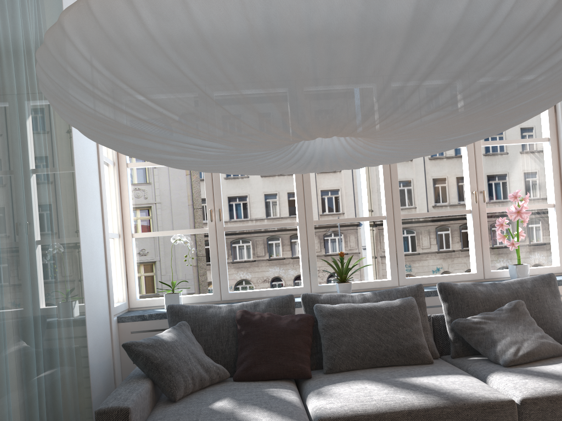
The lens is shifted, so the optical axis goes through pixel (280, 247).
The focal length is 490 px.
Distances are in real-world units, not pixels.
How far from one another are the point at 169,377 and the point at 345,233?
181 ft

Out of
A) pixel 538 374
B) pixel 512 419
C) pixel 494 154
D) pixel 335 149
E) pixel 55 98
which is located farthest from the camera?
pixel 494 154

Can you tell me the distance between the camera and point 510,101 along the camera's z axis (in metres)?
1.07

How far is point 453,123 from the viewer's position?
3.76 ft

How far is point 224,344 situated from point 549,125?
3.08m

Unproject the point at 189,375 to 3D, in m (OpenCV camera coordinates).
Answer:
(-0.49, 0.69, 2.61)

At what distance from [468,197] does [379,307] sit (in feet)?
52.9

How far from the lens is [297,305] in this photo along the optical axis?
3401 mm

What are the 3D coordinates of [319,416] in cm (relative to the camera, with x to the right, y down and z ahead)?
(18, 78, 223)

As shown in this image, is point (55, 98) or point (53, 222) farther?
point (53, 222)

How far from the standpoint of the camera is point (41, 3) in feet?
7.82

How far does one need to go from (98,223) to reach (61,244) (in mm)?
652

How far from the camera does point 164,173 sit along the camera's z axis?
60181mm

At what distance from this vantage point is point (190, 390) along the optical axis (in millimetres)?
2594

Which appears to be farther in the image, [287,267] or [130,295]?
[287,267]

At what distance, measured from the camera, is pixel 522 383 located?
242 cm

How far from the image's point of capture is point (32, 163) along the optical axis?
2.14 metres

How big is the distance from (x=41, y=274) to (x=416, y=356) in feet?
6.75

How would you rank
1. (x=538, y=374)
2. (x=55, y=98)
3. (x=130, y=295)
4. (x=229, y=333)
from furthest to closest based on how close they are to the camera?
(x=130, y=295) > (x=229, y=333) > (x=538, y=374) > (x=55, y=98)

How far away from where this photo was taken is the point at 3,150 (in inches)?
74.3

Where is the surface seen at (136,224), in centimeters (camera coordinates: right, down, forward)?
(-1802, -280, 6047)

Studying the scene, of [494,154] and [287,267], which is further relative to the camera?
[287,267]

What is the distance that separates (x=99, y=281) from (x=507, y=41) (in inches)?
105
